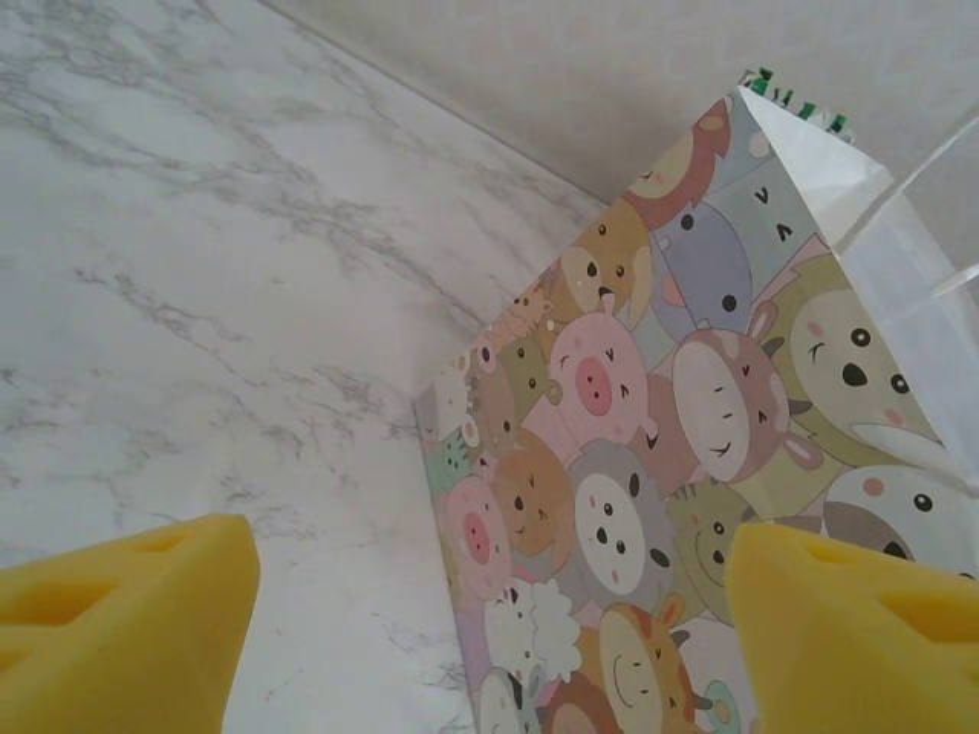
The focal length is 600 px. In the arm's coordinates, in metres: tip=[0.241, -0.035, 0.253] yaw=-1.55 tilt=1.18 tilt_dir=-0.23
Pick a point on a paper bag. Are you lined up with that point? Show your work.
Paper bag: pixel (673, 428)
Where the gripper would land if lowered straight down: (212, 684)
Offset right in the picture ≈ 0.116 m
Offset up in the picture ≈ 0.082 m
Picture right, in the arm's axes = (cos(yaw), sin(yaw)) = (cos(-1.55), sin(-1.55)) = (0.021, -1.000)
Picture up, in the arm's axes = (-sin(yaw), cos(yaw)) = (1.000, 0.021)
Move = offset right * picture right + offset up * picture up = 0.116 * (0.021, -1.000) + 0.082 * (1.000, 0.021) = (0.084, -0.114) m
Goal = tip + move = (0.241, -0.035) + (0.084, -0.114) = (0.325, -0.149) m
Length of the move = sqrt(0.084^2 + (-0.114)^2) = 0.142 m
Lined up (within 0.02 m)? 0.142 >= 0.02, so no
